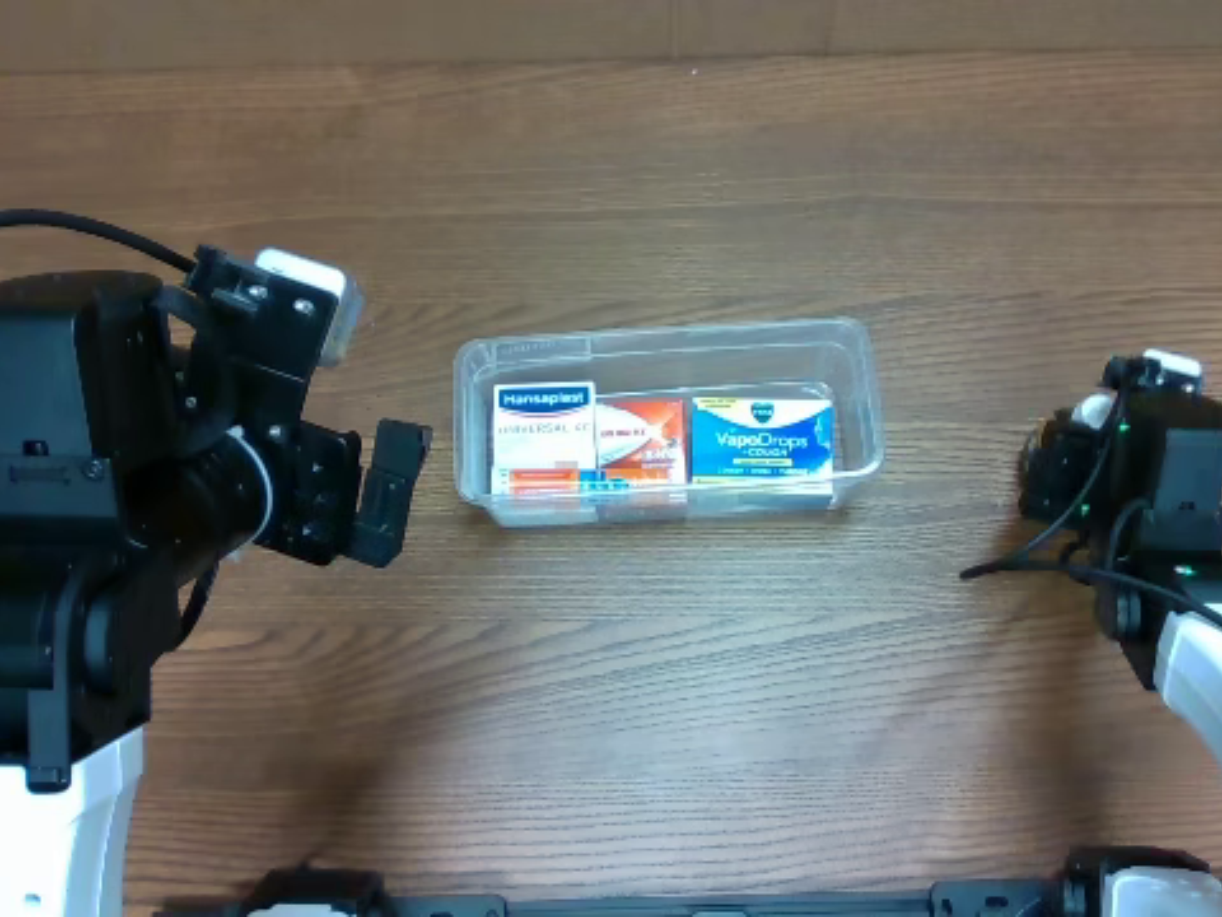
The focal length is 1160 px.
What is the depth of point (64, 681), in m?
0.34
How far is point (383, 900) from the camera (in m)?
0.70
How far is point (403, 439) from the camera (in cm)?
52.3
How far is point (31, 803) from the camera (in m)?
0.35
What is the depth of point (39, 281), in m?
0.42
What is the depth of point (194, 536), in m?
0.44
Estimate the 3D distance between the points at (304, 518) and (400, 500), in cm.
4.3
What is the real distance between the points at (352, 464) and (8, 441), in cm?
14.7
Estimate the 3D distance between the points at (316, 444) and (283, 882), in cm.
32.9
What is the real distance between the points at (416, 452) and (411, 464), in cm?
0.7
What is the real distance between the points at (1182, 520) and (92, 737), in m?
0.56
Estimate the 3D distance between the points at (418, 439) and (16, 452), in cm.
17.2
